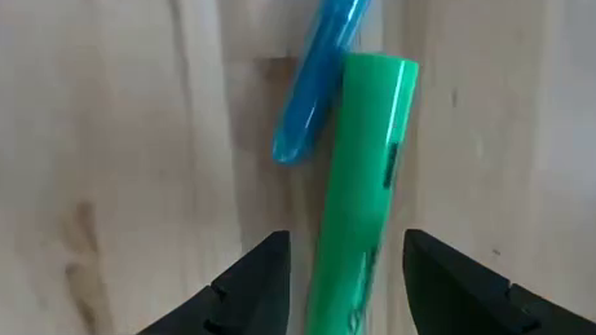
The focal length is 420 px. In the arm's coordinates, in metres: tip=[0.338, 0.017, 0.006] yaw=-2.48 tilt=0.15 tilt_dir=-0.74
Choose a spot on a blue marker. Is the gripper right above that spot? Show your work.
Blue marker: at (335, 47)
Where the gripper would land: (352, 245)
Error right in the image ≈ -0.005 m
Error up in the image ≈ 0.051 m
Image right, in the arm's axes = (cos(yaw), sin(yaw)) = (cos(-2.48), sin(-2.48)) = (-0.789, -0.614)
Image up, in the arm's axes = (-sin(yaw), cos(yaw)) = (0.614, -0.789)
Move = error right × image right + error up × image up = -0.005 × (-0.789, -0.614) + 0.051 × (0.614, -0.789) = (0.035, -0.037) m
New position = tip + move = (0.338, 0.017) + (0.035, -0.037) = (0.373, -0.020) m
Distance to move = √(0.035² + (-0.037)²) = 0.051 m
Lined up (within 0.02 m)? 0.051 ≥ 0.02, so no
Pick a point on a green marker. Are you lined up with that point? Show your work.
Green marker: at (362, 201)
Where the gripper would land: (352, 245)
Error right in the image ≈ 0.003 m
Error up in the image ≈ 0.012 m
Image right, in the arm's axes = (cos(yaw), sin(yaw)) = (cos(-2.48), sin(-2.48)) = (-0.789, -0.614)
Image up, in the arm's axes = (-sin(yaw), cos(yaw)) = (0.614, -0.789)
Move = error right × image right + error up × image up = 0.003 × (-0.789, -0.614) + 0.012 × (0.614, -0.789) = (0.005, -0.011) m
New position = tip + move = (0.338, 0.017) + (0.005, -0.011) = (0.343, 0.006) m
Distance to move = √(0.005² + (-0.011)²) = 0.012 m
Lined up (within 0.02 m)? 0.012 < 0.02, so yes
